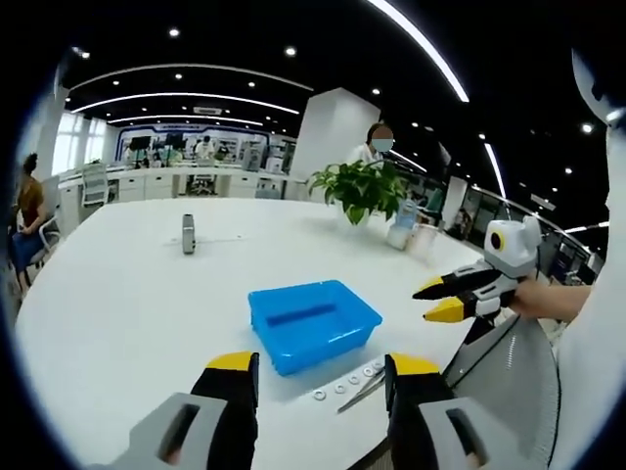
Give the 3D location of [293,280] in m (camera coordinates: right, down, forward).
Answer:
(-0.064, 0.060, 0.432)

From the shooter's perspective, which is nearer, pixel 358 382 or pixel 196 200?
pixel 358 382

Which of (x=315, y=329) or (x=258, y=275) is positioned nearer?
(x=315, y=329)

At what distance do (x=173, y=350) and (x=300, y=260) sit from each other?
37.4 centimetres

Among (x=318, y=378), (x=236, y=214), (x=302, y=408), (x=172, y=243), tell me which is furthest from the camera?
(x=236, y=214)

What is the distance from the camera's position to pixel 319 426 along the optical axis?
0.164 meters

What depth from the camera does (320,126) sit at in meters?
2.812

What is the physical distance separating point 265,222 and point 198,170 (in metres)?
2.325

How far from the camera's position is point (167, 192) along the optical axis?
1.862 meters

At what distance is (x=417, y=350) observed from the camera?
305 millimetres

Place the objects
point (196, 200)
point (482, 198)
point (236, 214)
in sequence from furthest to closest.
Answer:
point (482, 198)
point (196, 200)
point (236, 214)

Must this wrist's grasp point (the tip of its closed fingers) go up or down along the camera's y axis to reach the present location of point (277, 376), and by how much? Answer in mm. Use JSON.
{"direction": "down", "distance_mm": 94}

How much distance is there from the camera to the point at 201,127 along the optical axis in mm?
3982

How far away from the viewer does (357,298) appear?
327mm

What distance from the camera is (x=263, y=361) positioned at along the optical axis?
0.763ft

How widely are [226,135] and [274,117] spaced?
4.511 ft

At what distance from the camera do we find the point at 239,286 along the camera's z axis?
0.365m

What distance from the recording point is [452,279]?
232mm

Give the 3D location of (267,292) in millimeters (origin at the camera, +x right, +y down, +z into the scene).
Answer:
(-81, 57, 286)

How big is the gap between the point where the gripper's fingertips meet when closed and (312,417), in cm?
13.7

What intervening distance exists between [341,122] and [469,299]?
314.7 centimetres

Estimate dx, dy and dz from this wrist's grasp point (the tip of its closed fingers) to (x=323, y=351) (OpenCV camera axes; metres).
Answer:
(-0.004, 0.062, 0.117)

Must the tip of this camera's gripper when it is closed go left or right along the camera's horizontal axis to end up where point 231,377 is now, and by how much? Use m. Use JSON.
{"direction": "left", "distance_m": 0.044}

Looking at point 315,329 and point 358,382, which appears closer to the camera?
point 358,382

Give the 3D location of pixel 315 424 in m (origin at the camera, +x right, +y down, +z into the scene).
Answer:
(-0.009, 0.186, 0.166)

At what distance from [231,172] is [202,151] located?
8.781 ft

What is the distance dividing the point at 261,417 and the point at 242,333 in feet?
0.433
